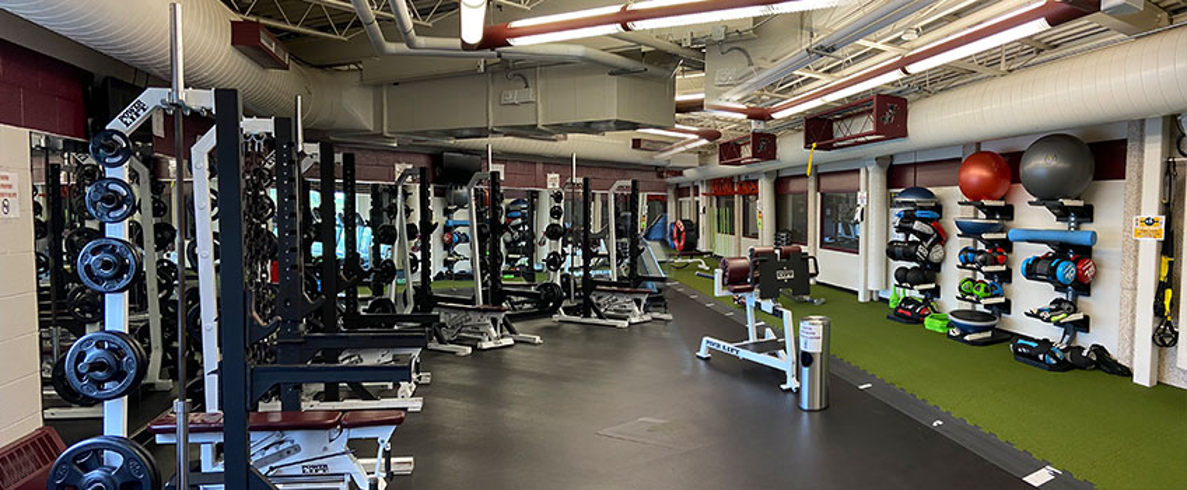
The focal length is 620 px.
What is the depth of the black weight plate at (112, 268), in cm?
247.7
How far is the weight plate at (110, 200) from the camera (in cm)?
252.5
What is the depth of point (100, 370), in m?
2.455
